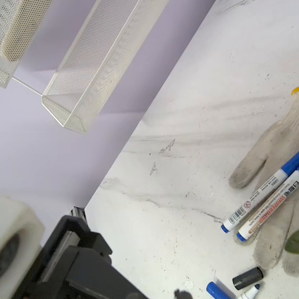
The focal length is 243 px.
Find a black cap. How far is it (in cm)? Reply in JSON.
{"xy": [248, 277], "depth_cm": 28.2}
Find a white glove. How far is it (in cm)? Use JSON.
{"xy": [298, 198], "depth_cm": 28.0}
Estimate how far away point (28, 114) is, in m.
0.585
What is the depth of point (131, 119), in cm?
69.6
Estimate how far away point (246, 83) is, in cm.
41.9
